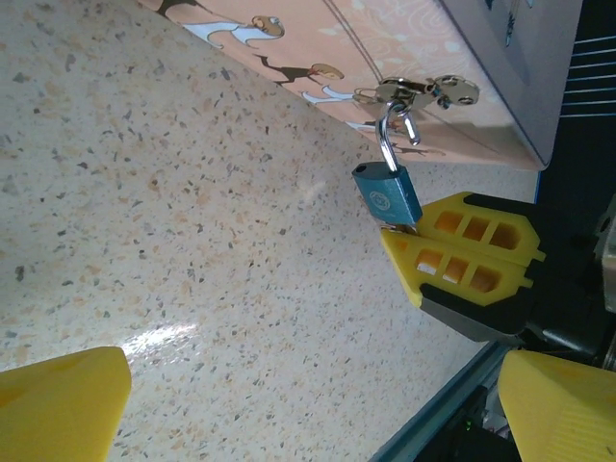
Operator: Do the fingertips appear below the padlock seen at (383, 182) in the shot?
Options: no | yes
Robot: yes
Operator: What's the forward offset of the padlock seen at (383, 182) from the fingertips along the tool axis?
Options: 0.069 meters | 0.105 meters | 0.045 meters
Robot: 0.069 meters
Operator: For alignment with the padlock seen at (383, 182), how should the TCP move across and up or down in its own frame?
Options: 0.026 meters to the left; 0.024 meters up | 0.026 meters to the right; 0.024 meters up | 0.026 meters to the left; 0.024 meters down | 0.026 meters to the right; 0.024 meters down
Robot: 0.026 meters to the right; 0.024 meters up
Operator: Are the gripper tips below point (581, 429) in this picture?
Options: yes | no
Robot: no
